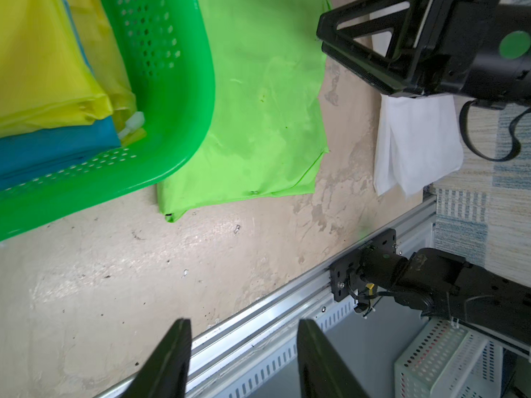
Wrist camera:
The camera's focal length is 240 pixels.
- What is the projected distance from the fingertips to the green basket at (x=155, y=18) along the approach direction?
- about 14.3 centimetres
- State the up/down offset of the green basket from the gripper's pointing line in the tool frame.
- up: 11.5 centimetres
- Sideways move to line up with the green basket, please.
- left: 6.7 centimetres
